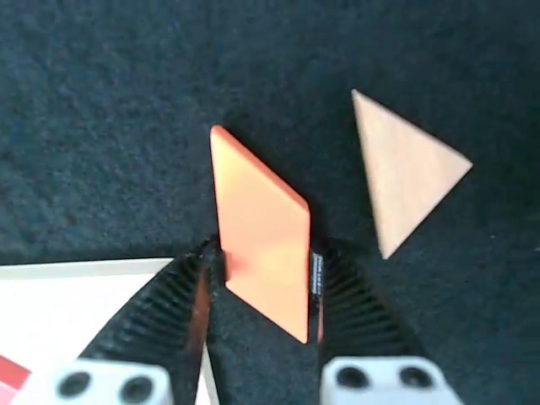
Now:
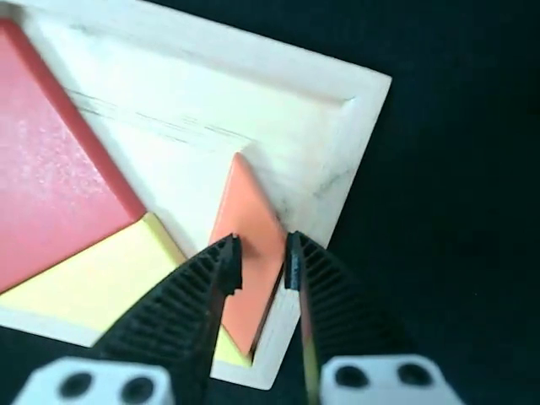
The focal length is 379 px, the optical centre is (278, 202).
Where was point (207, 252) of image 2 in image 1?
on the gripper
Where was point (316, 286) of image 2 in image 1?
on the gripper
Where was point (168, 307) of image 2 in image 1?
on the gripper
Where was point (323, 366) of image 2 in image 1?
on the gripper
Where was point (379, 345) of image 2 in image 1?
on the gripper
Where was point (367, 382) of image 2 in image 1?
on the gripper
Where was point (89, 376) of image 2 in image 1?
on the gripper
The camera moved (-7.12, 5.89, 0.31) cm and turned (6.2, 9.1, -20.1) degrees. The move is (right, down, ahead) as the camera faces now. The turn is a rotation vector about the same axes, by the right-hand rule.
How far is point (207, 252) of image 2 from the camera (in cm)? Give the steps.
Same point in image 1: it moves with the camera, so can't triangulate
Depth by eye ≈ 11.8 cm
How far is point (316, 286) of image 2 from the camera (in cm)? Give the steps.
Same point in image 1: it moves with the camera, so can't triangulate
Depth by eye ≈ 10.3 cm
